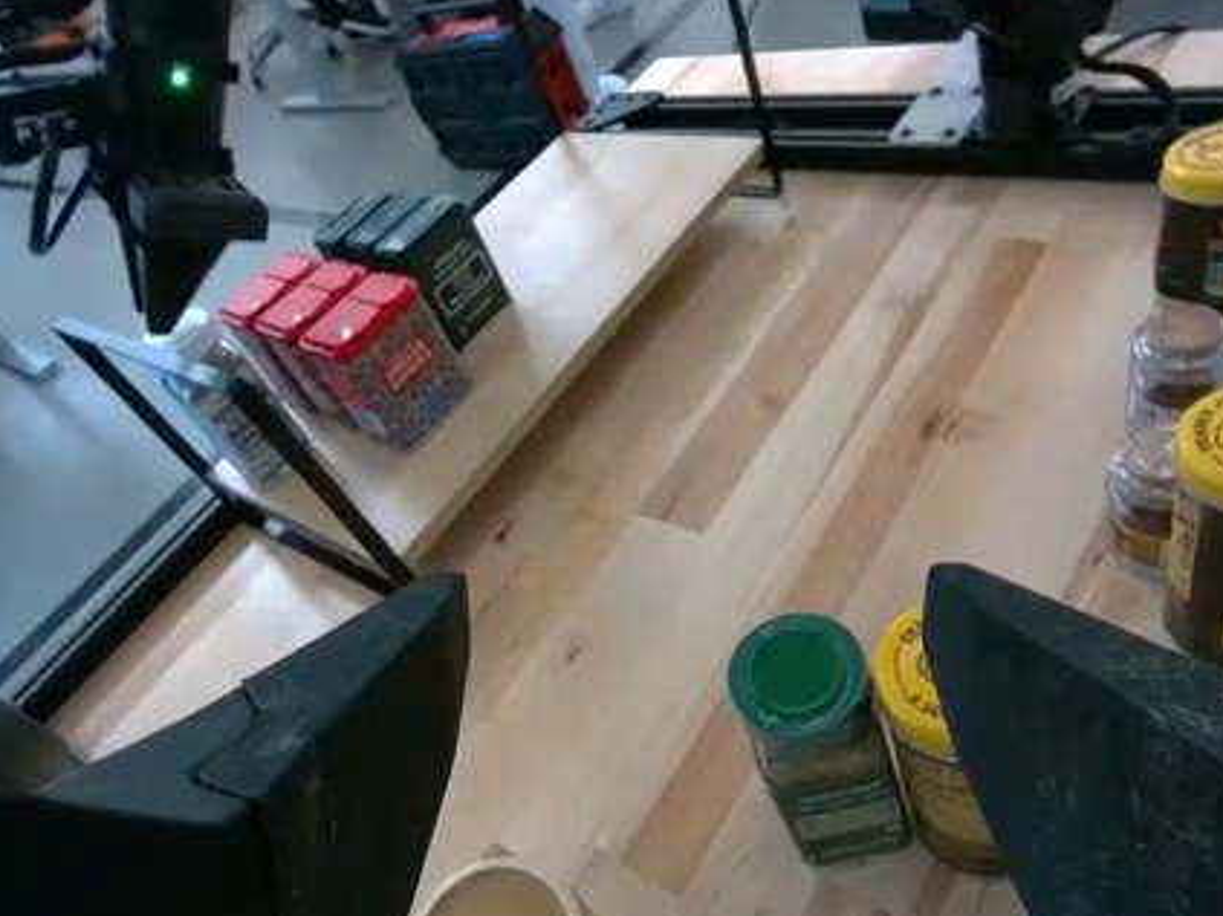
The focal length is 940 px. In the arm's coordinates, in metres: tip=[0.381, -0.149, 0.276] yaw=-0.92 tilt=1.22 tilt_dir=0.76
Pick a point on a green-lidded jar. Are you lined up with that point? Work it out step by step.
Green-lidded jar: at (796, 668)
Where the gripper would land, going straight down: below the picture
Gap right in the picture ≈ 0.001 m
Gap up in the picture ≈ 0.107 m
Picture right, in the arm's axes = (cos(yaw), sin(yaw)) = (cos(-0.92), sin(-0.92)) = (0.606, -0.796)
Picture up, in the arm's axes = (-sin(yaw), cos(yaw)) = (0.796, 0.606)
Move = gap right × picture right + gap up × picture up = 0.001 × (0.606, -0.796) + 0.107 × (0.796, 0.606) = (0.086, 0.064) m
Goal = tip + move = (0.381, -0.149) + (0.086, 0.064) = (0.467, -0.085) m
Distance to move = √(0.086² + 0.064²) = 0.107 m
Lined up (within 0.02 m)? 0.107 ≥ 0.02, so no
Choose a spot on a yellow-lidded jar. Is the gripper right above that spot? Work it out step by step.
Yellow-lidded jar: at (949, 819)
Where the gripper would land, going straight down: below the picture
Gap right in the picture ≈ 0.037 m
Gap up in the picture ≈ 0.080 m
Picture right, in the arm's axes = (cos(yaw), sin(yaw)) = (cos(-0.92), sin(-0.92)) = (0.606, -0.796)
Picture up, in the arm's axes = (-sin(yaw), cos(yaw)) = (0.796, 0.606)
Move = gap right × picture right + gap up × picture up = 0.037 × (0.606, -0.796) + 0.080 × (0.796, 0.606) = (0.086, 0.019) m
Goal = tip + move = (0.381, -0.149) + (0.086, 0.019) = (0.467, -0.130) m
Distance to move = √(0.086² + 0.019²) = 0.088 m
Lined up (within 0.02 m)? 0.088 ≥ 0.02, so no
